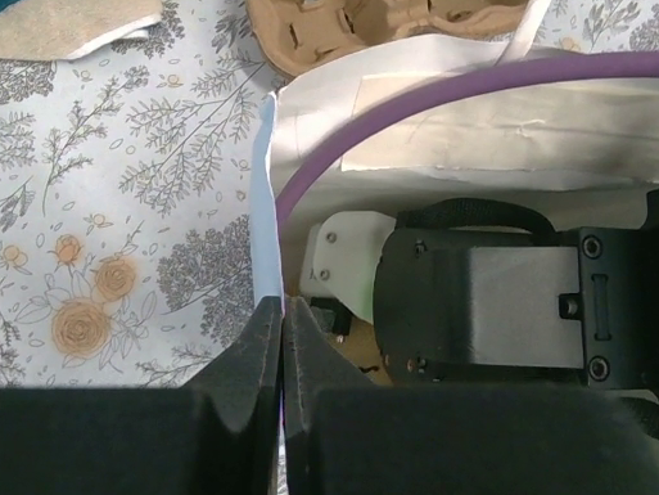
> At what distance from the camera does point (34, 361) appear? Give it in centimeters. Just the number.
36.7
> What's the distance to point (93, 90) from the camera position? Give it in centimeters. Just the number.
39.2
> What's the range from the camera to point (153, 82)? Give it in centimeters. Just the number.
40.0
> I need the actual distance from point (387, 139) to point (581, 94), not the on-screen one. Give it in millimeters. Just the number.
59
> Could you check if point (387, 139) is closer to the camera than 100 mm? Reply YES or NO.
NO
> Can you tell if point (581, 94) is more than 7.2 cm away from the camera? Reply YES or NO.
YES
